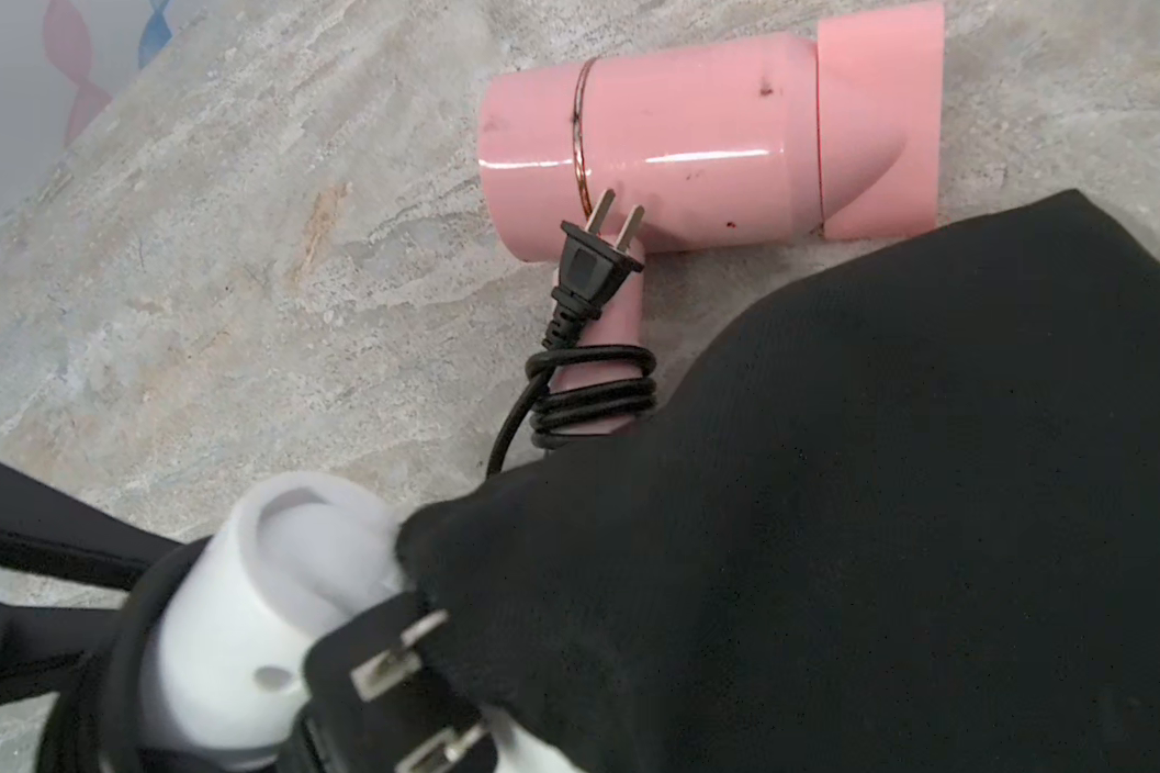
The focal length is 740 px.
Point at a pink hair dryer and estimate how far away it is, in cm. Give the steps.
Location: (770, 138)
Edges: (484, 192), (940, 114)
Apparent span = √((940 − 484)² + (192 − 114)²) = 463 px
True span ≈ 14.3 cm
Depth = focal length × true span / apparent span = 740 × 14.3 / 463 = 22.9 cm
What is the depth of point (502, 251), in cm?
31.0
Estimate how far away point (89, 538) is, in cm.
14.6
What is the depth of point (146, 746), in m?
0.120
